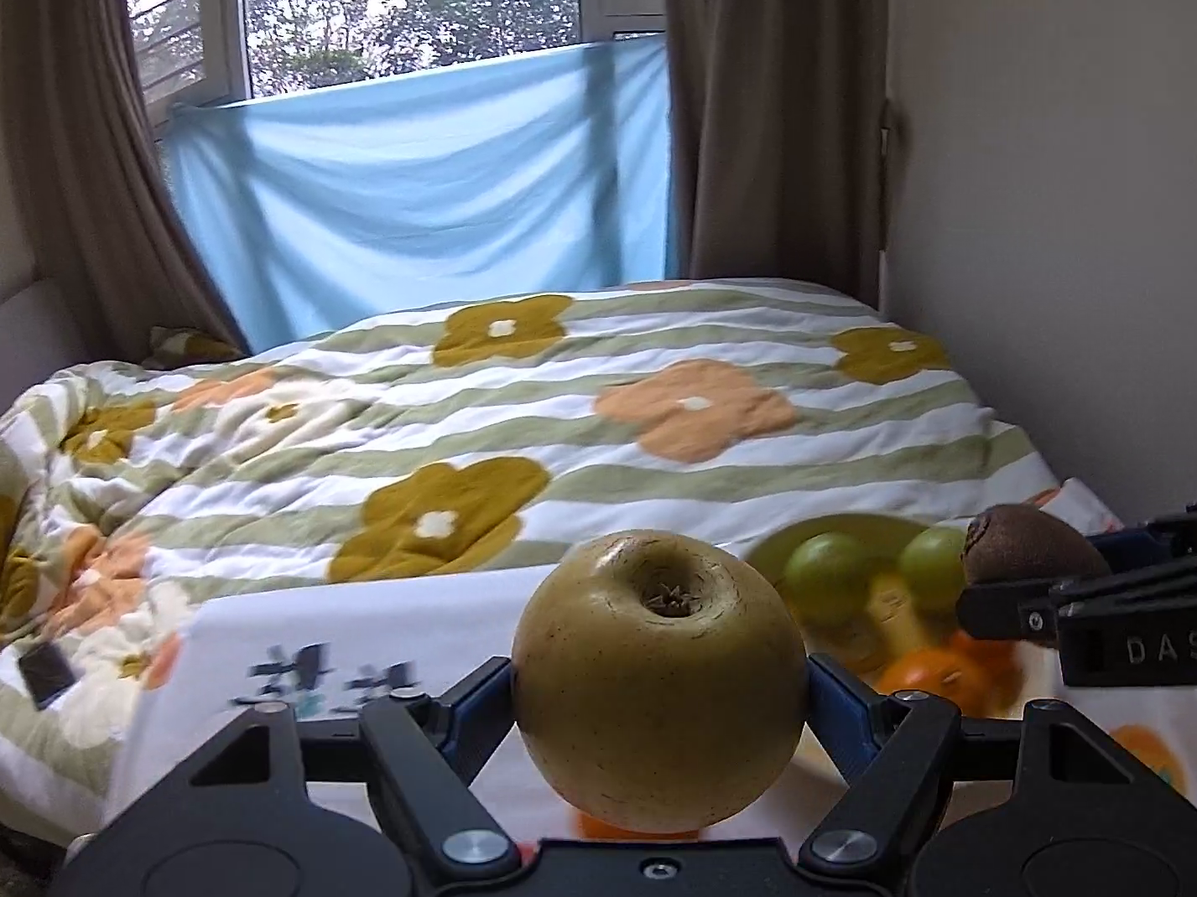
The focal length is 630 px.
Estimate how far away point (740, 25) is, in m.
1.032
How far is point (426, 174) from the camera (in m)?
1.296
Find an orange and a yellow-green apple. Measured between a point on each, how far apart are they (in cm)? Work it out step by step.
Orange: at (932, 673), depth ≈ 27.6 cm
Yellow-green apple: at (659, 682), depth ≈ 11.4 cm
Difference across the image ≈ 13.7 cm
Depth difference = 27.6 - 11.4 = 16.2 cm
Straight-line distance = √(difference across the image² + depth difference²) = √(13.7² + 16.2²) = 21.2 cm
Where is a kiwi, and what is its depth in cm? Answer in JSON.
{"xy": [1032, 551], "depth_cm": 17.7}
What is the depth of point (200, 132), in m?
1.022
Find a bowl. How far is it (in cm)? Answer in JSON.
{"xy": [772, 555], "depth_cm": 38.0}
